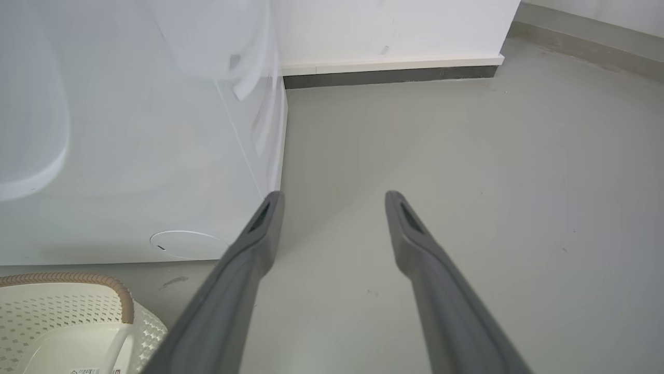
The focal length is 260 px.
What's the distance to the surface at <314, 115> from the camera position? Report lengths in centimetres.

76

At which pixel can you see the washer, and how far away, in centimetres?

<129, 155>, 24 cm

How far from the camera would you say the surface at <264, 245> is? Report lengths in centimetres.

9

